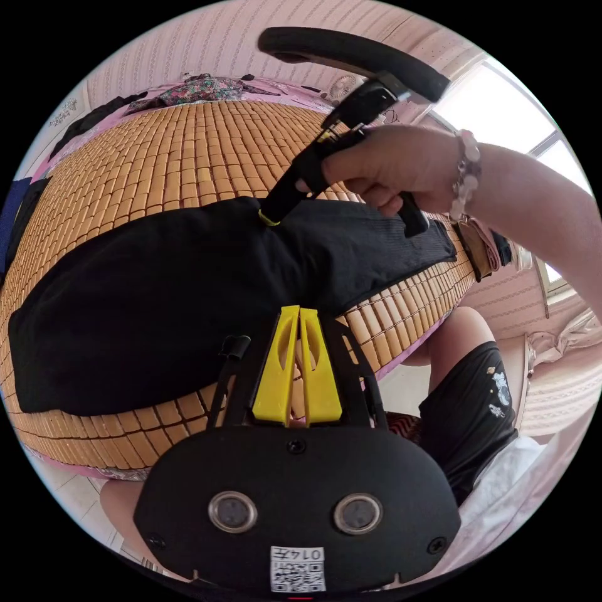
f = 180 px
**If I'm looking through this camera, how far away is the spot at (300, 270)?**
Approximately 189 mm.

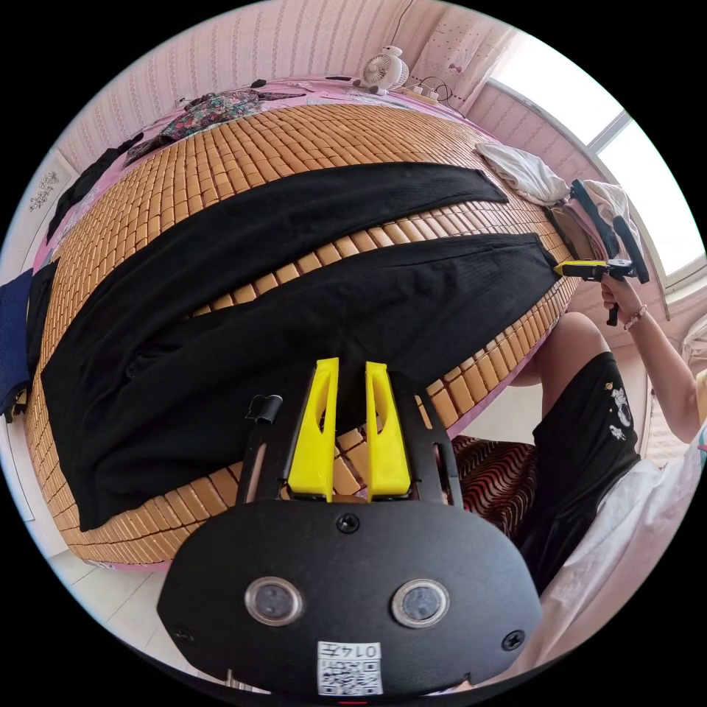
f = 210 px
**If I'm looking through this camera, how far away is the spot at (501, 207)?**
Approximately 301 mm.

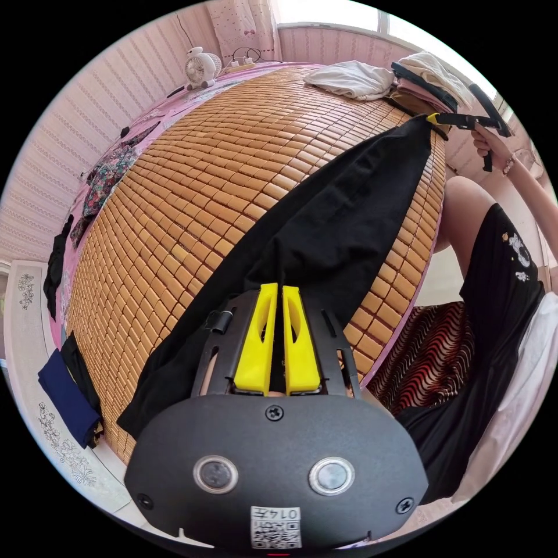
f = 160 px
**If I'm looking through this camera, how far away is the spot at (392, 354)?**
Approximately 390 mm.

